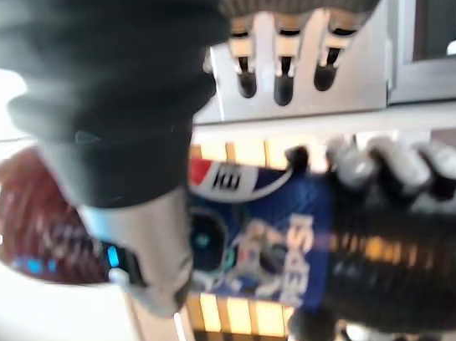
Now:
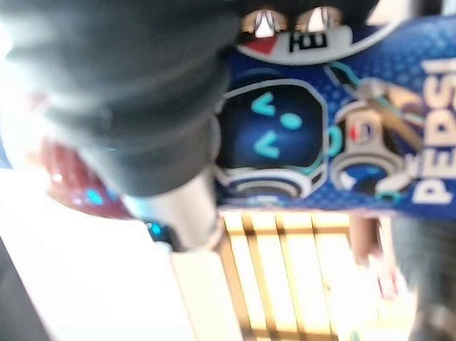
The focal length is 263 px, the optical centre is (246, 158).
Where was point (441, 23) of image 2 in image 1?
moved
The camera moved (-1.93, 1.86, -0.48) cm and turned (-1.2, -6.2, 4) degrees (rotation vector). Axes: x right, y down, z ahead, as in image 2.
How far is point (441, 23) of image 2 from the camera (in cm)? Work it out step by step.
In image 1: it moved, so can't triangulate
Depth ≈ 8.2 cm
